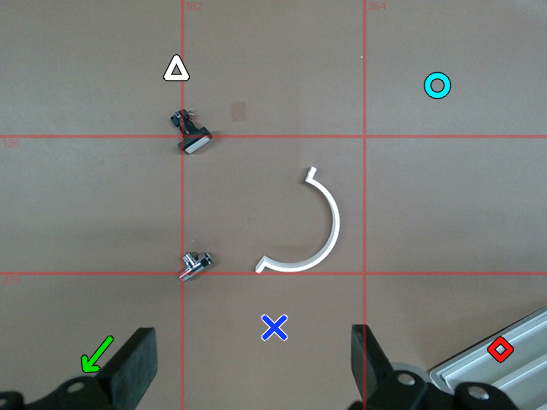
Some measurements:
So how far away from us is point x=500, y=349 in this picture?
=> I'd estimate 56.8 cm.
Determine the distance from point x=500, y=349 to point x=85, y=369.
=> That's roughly 72.0 cm.
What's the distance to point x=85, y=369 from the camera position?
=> Around 56.8 cm.
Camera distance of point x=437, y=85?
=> 53.9 cm, roughly.
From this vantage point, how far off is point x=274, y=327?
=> Close to 57.4 cm.
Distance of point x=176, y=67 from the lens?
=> Close to 51.9 cm.
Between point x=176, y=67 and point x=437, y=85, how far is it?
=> Somewhere around 42.2 cm.
